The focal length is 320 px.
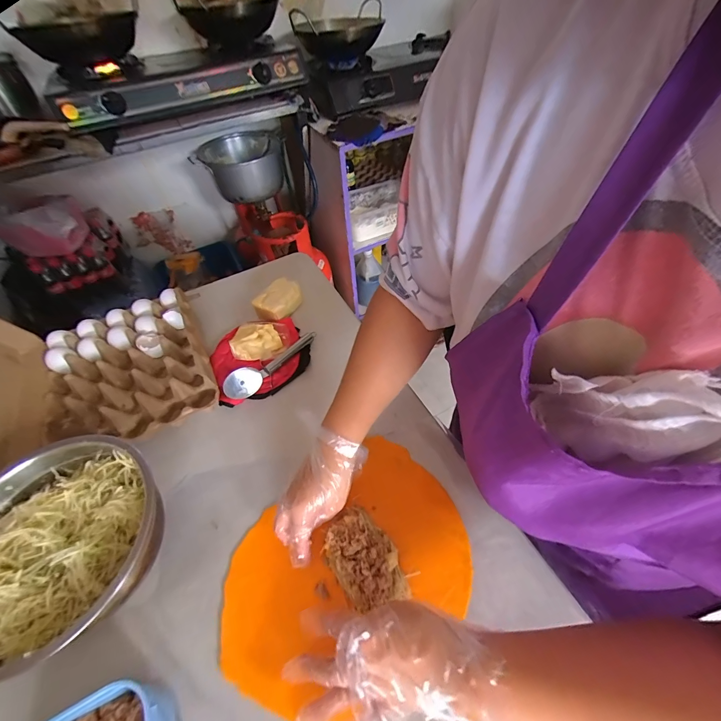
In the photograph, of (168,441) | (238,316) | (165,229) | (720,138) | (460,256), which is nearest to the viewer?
(720,138)

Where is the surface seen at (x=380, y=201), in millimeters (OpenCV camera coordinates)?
(87, -699, 1419)

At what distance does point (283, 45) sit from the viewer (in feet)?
3.838

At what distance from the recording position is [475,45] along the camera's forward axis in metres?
0.183

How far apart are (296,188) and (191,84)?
68.9cm

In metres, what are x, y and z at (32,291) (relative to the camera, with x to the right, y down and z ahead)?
(-1.020, -0.215, 1.005)

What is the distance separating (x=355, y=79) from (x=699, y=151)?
4.302 ft

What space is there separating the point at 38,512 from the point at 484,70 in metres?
0.553

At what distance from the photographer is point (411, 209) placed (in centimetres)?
28.3

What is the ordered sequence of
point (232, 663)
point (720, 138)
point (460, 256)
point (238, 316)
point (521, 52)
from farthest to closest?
1. point (238, 316)
2. point (232, 663)
3. point (460, 256)
4. point (521, 52)
5. point (720, 138)

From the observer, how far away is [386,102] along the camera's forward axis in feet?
3.730

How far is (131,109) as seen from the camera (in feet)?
2.791

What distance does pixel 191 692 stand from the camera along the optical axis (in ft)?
1.045

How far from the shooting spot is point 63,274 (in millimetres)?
1067

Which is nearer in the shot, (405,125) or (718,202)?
(718,202)

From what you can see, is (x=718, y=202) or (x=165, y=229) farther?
(x=165, y=229)

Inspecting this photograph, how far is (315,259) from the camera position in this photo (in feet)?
4.293

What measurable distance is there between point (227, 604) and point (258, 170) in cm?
130.2

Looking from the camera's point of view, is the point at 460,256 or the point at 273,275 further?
the point at 273,275

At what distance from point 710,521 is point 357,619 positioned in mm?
279

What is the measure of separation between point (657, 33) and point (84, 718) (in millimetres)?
606

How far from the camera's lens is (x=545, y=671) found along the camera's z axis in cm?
23.1

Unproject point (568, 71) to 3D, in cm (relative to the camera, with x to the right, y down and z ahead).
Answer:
(9.9, -13.8, 15.4)
